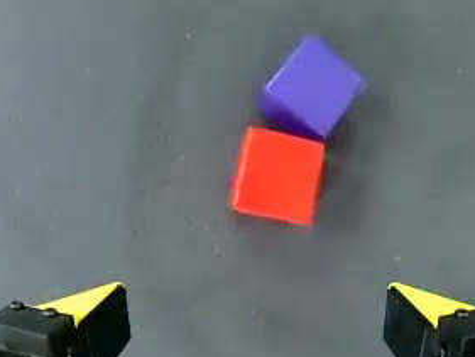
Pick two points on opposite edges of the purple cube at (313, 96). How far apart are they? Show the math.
Actual span ≈ 2.9 cm
Opposite edges: (279, 69), (340, 118)
Span in the image = √((340 − 279)² + (118 − 69)²) = 78 px
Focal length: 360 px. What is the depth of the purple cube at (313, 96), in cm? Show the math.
Distance = focal length × actual span ÷ span in the image = 360 × 2.9 ÷ 78 = 13.4 cm
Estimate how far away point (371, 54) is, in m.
0.167
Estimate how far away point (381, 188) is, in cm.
16.1
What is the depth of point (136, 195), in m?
0.147
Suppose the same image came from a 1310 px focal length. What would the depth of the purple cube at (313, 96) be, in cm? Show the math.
Distance = focal length × actual span ÷ span in the image = 1310 × 2.9 ÷ 78 = 48.7 cm
